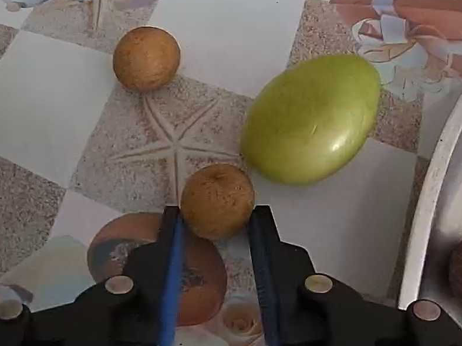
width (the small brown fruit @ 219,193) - 24 mm
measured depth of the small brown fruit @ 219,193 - 110 mm
